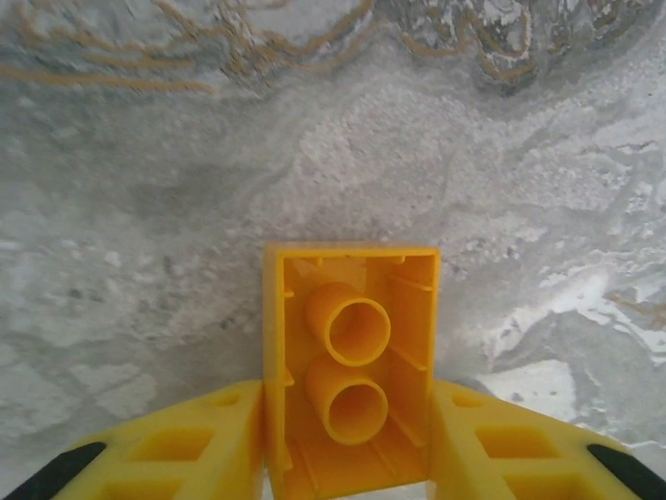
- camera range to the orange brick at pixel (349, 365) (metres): 0.083
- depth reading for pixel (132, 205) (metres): 0.084
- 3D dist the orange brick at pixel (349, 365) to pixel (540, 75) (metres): 0.092
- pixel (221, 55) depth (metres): 0.086
